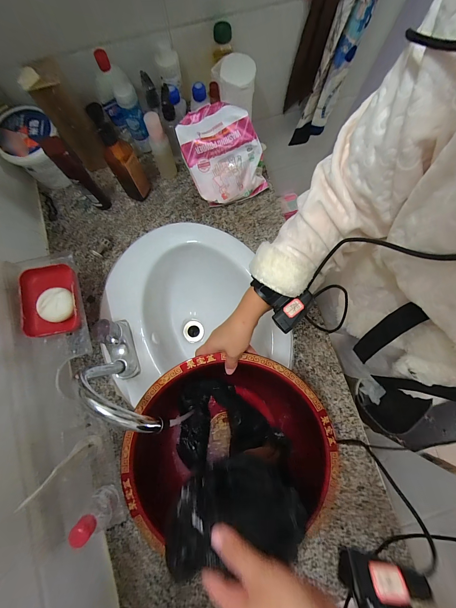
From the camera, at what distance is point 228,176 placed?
0.633 m

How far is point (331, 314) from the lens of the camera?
683mm

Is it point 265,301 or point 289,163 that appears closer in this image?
point 265,301

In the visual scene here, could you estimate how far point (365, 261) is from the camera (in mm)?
453

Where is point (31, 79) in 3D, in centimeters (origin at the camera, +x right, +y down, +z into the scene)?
(-37.7, -43.1, 50.6)

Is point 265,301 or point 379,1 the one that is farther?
point 379,1

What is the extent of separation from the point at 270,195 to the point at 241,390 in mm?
505

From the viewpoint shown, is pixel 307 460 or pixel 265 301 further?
pixel 307 460

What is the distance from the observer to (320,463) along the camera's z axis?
535 millimetres

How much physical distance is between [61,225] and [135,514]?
681mm

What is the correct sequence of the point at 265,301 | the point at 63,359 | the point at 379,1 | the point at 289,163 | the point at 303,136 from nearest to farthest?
1. the point at 265,301
2. the point at 63,359
3. the point at 379,1
4. the point at 303,136
5. the point at 289,163

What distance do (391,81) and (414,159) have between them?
7.3cm

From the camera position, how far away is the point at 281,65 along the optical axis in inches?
36.11

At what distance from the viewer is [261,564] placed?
23.4 centimetres

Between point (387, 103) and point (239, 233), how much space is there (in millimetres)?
465

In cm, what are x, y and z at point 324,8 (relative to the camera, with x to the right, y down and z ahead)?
(20.7, -63.6, 56.5)

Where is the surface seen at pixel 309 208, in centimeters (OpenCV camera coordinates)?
(10.8, -12.7, 35.1)

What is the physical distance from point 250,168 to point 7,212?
1.785 feet

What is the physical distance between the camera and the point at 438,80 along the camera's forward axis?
17.9cm

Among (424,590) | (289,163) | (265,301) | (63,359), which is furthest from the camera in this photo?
(289,163)

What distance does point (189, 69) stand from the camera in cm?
73.0

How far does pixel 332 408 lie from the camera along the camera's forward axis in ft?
1.992

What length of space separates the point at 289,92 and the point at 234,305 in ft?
2.217
